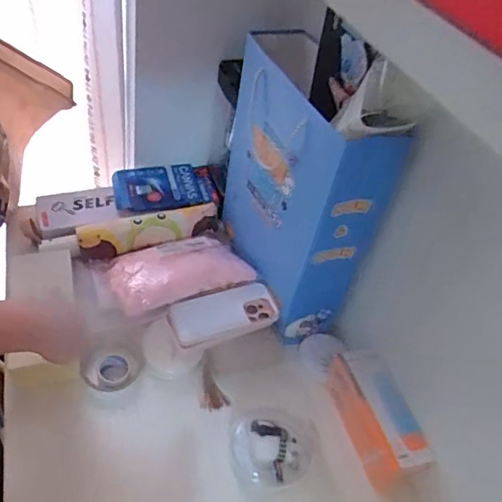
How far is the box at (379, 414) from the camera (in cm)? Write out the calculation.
Edges: (340, 353), (405, 481)
Real size ≈ 18.1 cm
Apparent size = sqrt((405 - 340)^2 + (481 - 353)^2) = 144 px
Focal length ≈ 510 px
Distance = focal length * real size / apparent size = 510 * 18.1 / 144 = 64.1 cm
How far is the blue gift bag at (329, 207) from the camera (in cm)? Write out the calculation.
Edges: (256, 32), (294, 342)
Real size ≈ 43.9 cm
Apparent size = sqrt((294 - 256)^2 + (342 - 32)^2) = 312 px
Distance = focal length * real size / apparent size = 510 * 43.9 / 312 = 71.8 cm
